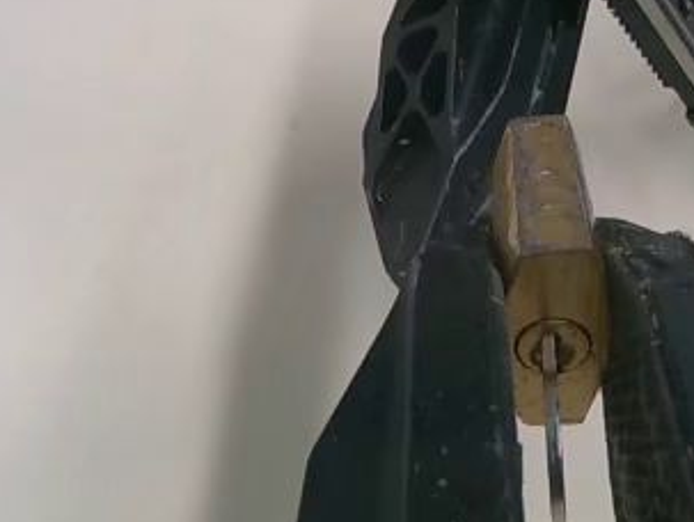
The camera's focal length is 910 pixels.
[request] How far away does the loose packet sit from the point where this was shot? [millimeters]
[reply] not in frame
[request] Checking: how far is the small golden-yellow brass padlock at (548,269) from pixel (324,479)? [millimeters]
[reply] 33 millimetres
